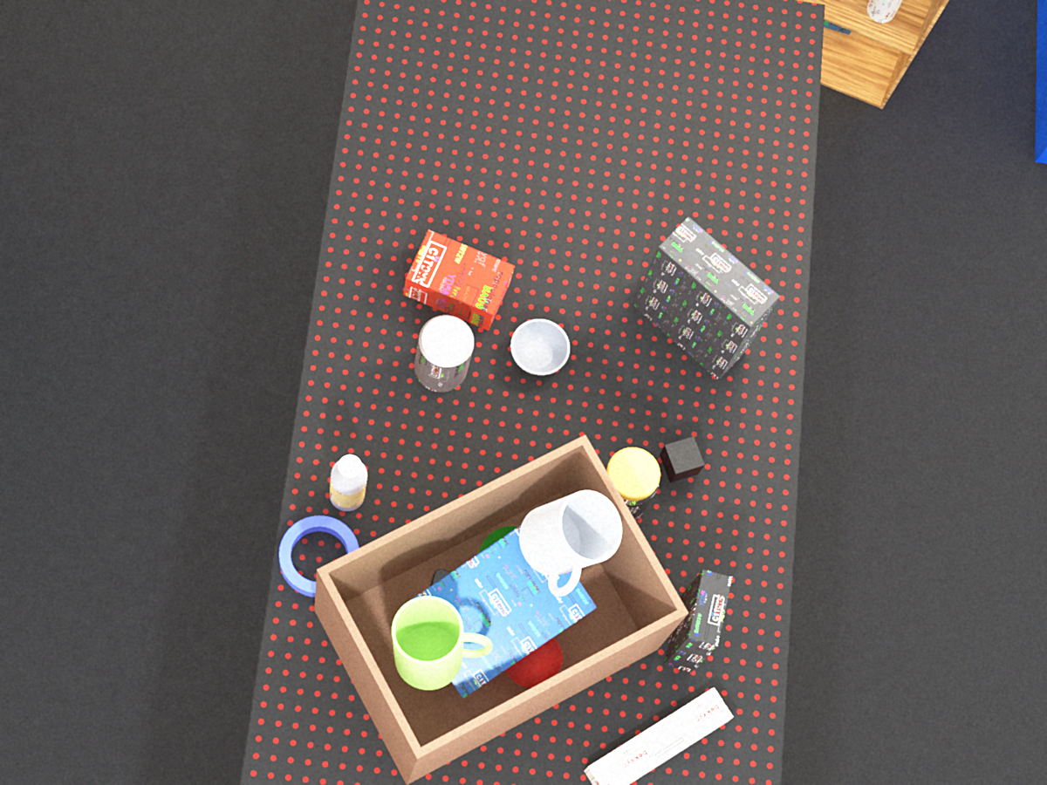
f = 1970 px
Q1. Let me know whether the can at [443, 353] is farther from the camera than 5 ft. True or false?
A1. true

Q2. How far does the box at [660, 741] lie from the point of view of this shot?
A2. 8.4 ft

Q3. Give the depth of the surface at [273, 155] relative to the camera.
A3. 11.9 ft

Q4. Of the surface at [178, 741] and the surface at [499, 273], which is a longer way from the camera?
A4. the surface at [178, 741]

